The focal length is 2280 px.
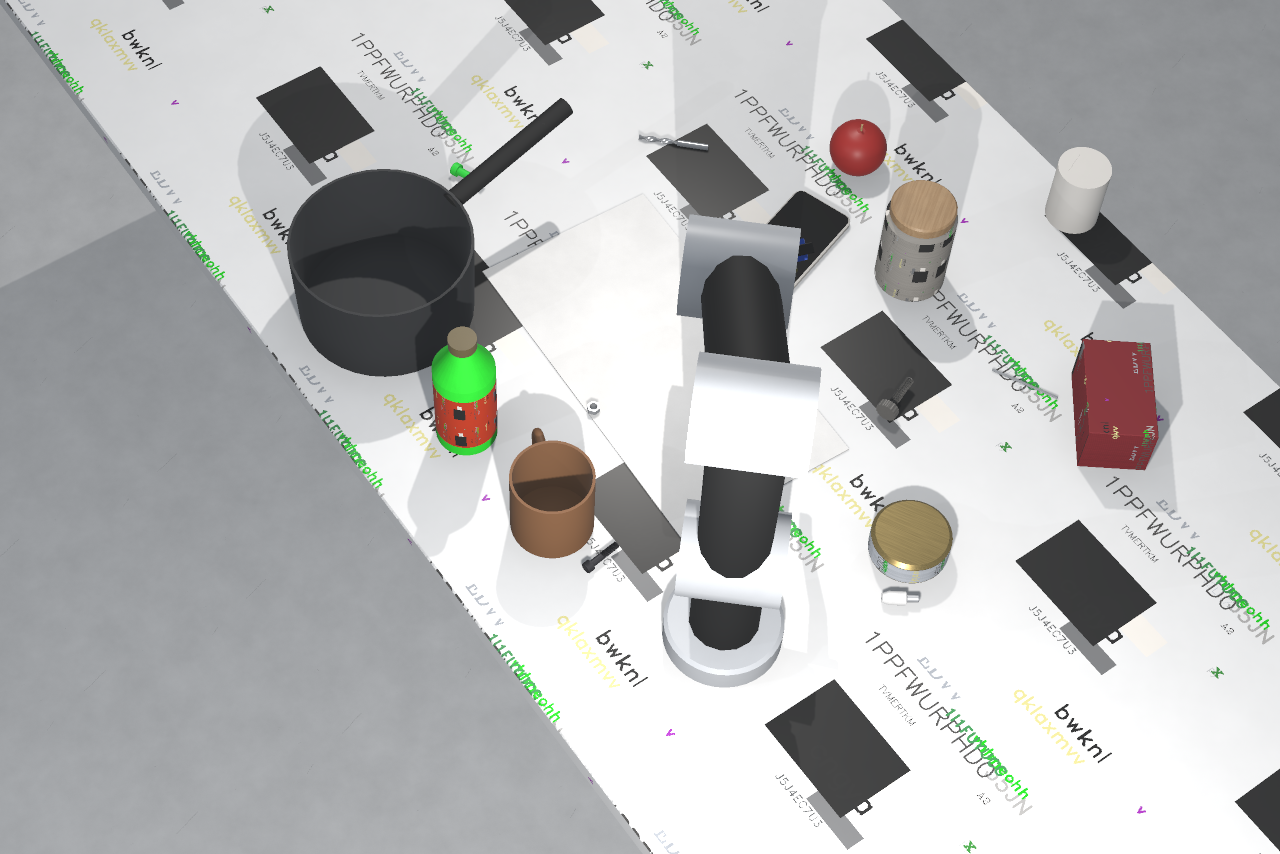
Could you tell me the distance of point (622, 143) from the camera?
2.673m

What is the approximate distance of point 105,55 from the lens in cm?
272.0

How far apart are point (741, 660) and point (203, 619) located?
3.740 ft

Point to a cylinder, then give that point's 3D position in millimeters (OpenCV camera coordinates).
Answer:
(1078, 190), at (493, -266, 2559)

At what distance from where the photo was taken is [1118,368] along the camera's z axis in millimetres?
2439

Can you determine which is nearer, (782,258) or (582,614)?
(782,258)

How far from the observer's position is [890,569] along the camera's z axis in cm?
234.7

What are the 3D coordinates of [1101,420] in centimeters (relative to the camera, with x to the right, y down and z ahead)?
(48.7, -0.7, 240.1)

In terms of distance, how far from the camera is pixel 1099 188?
2.559 metres

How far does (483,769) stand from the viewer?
120.17 inches

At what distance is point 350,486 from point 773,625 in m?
1.145

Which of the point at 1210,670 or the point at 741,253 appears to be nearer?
the point at 741,253

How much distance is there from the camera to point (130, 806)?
3006mm

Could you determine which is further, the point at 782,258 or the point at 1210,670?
the point at 1210,670

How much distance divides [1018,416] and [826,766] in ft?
1.565

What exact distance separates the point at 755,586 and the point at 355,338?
0.554m

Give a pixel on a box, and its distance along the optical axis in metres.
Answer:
(1114, 404), 2.413 metres

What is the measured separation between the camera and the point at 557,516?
2.294 metres

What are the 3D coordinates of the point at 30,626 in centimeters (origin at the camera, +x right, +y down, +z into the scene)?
(-84.2, 27.5, 314.6)
